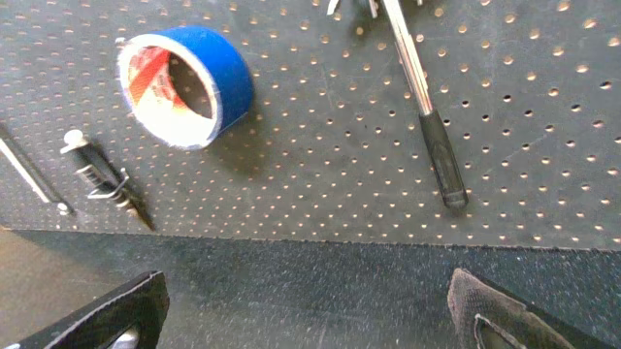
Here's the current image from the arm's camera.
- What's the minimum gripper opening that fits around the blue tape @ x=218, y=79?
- Something like 10 centimeters.
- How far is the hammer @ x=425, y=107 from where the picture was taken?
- Looks like 23 centimeters.
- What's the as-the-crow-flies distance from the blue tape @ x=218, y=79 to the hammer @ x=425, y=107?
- Close to 15 centimeters.
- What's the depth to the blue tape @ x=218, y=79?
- Close to 23 centimeters.
